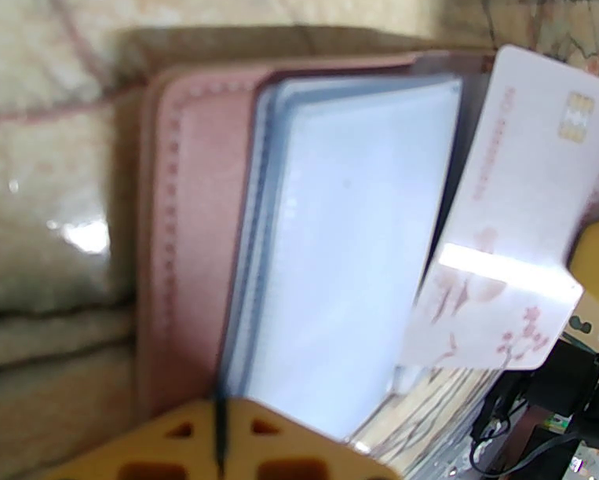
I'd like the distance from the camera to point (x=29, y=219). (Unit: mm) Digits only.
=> 59
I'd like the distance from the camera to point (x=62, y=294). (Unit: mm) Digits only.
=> 67
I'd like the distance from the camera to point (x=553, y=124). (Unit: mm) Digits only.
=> 108
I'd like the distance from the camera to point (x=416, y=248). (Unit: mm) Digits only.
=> 116
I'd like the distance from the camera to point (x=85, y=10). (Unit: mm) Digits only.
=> 54
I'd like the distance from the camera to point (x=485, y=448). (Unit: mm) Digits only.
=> 481
